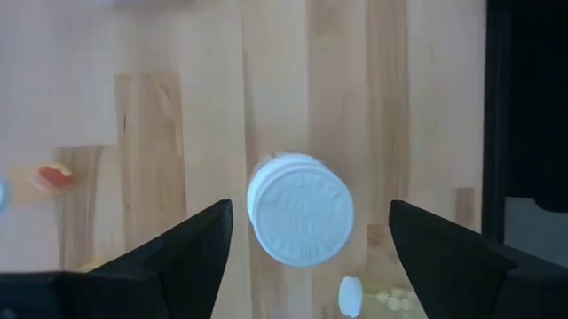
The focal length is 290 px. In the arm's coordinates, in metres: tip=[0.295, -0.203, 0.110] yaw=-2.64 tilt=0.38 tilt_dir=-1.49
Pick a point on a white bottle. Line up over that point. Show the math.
White bottle: pixel (300, 208)
Spot straight below the gripper: (304, 206)
Offset right in the image ~ -0.001 m
Offset up in the image ~ 0.000 m
Image right, in the arm's axes = (cos(yaw), sin(yaw)) = (cos(-2.64), sin(-2.64)) = (-0.877, -0.481)
Image up, in the arm's axes = (-sin(yaw), cos(yaw)) = (0.481, -0.877)
Move = offset right * image right + offset up * image up = -0.001 * (-0.877, -0.481) + 0.000 * (0.481, -0.877) = (0.001, 0.000) m
Goal = tip + move = (0.295, -0.203) + (0.001, 0.000) = (0.296, -0.203) m
Distance to move = sqrt(0.001**2 + 0.000**2) = 0.001 m
Lined up to begin with (within 0.02 m)? 0.001 < 0.02, so yes
